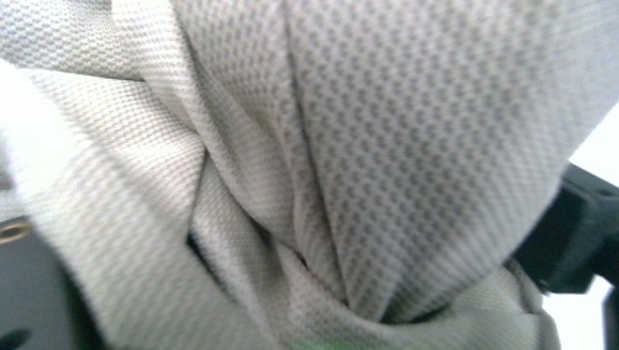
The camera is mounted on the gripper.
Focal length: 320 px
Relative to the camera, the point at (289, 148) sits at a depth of 2 inches.
